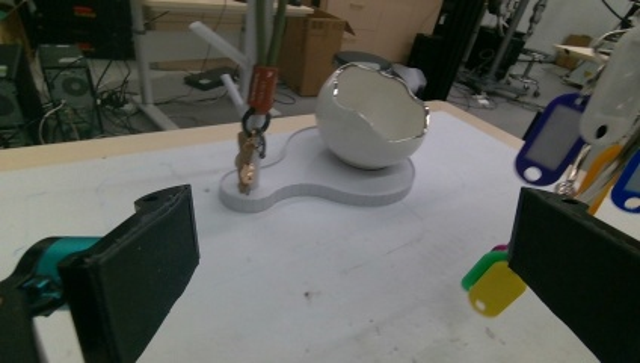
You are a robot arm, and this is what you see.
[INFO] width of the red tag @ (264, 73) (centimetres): 1.9
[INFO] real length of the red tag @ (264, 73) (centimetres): 3.7
